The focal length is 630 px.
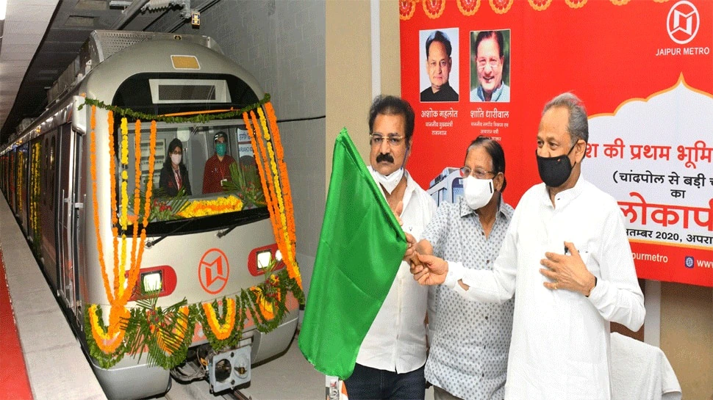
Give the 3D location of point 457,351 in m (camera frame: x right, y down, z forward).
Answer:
(0.40, 0.61, 2.50)

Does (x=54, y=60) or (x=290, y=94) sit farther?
(x=54, y=60)

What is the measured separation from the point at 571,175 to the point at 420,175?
1.62 metres

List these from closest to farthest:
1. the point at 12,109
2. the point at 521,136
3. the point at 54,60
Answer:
the point at 521,136, the point at 54,60, the point at 12,109

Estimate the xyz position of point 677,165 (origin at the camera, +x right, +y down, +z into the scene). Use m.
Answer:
(1.38, -0.15, 2.69)

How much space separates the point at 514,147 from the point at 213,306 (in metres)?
2.59

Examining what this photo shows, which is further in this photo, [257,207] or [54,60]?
[54,60]

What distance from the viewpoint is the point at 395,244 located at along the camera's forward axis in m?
2.45

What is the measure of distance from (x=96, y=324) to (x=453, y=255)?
294 centimetres

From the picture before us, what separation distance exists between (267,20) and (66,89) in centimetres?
258

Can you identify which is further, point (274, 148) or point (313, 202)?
point (313, 202)

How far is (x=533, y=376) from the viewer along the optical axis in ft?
7.35

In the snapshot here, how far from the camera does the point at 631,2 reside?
279 cm

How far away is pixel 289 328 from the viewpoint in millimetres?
5188

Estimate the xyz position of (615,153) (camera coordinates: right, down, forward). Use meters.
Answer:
(1.20, -0.21, 2.89)

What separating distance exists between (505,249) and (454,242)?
0.81 ft

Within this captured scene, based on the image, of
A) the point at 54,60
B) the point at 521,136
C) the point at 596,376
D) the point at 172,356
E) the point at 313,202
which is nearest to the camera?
the point at 596,376

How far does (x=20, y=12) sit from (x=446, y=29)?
23.1ft

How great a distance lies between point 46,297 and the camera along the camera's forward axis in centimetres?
659

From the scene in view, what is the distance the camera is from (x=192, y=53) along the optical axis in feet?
16.6

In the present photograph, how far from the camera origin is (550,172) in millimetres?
2201

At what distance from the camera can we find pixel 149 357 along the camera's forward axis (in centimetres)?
442

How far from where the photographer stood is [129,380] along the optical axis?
14.5 feet
